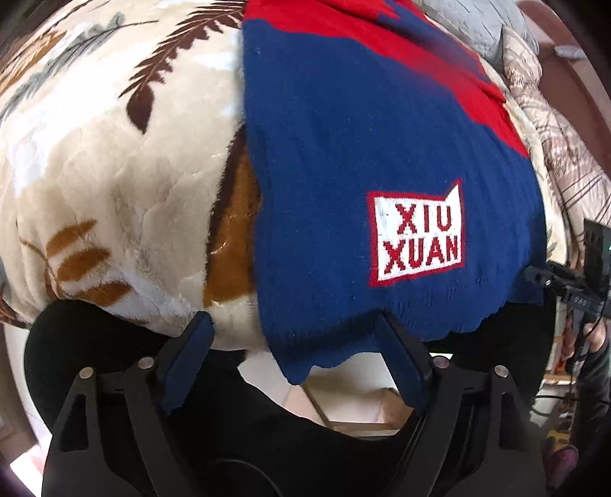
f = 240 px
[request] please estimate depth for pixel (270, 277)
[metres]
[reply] 0.097 m
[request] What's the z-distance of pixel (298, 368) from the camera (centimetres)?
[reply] 11.3 cm
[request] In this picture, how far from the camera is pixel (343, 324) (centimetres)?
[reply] 10.9 cm
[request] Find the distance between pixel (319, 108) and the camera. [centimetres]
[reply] 10.5 cm
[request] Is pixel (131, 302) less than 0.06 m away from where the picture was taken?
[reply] no
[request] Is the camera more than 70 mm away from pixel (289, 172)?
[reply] yes
